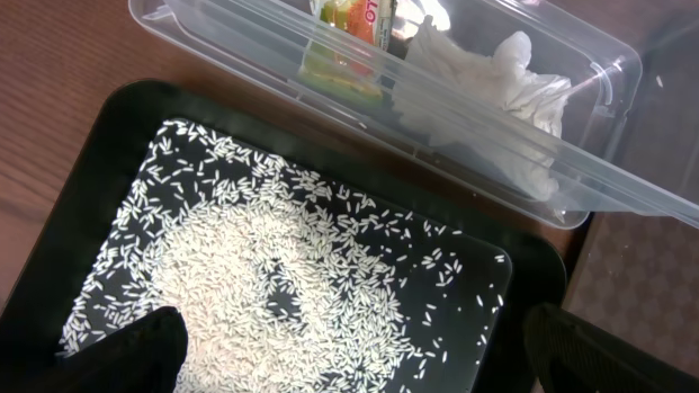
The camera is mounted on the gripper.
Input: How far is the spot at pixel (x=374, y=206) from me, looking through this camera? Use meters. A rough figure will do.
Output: about 0.23 meters
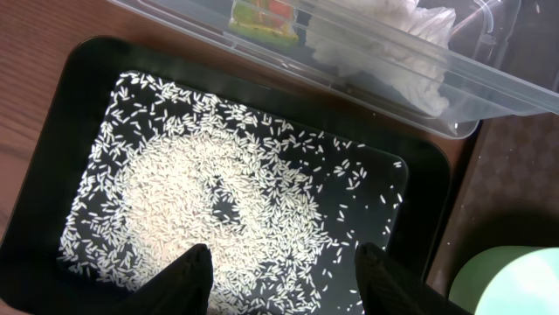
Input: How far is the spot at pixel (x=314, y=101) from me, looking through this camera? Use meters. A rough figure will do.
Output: about 0.23 meters
